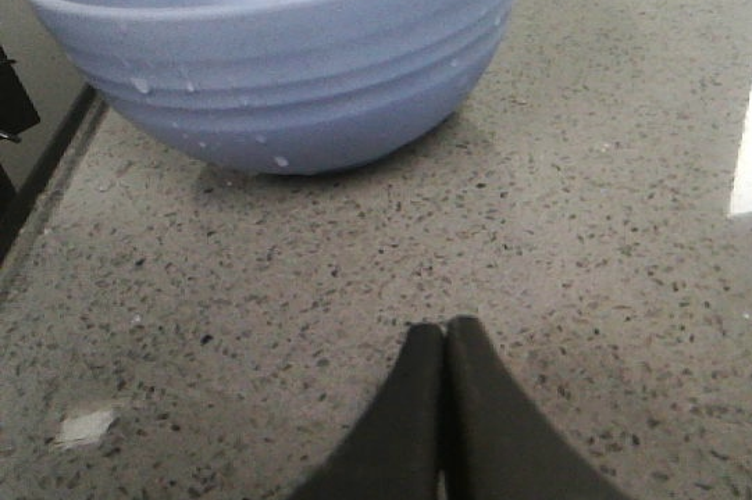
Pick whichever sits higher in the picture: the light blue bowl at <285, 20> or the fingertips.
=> the light blue bowl at <285, 20>
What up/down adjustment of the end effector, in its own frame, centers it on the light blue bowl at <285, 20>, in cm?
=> 5.2 centimetres up
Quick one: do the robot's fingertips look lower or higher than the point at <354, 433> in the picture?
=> higher
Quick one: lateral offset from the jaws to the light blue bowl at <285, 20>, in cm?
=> 3.6 centimetres to the left
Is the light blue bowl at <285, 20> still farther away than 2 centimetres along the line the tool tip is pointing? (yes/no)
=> yes
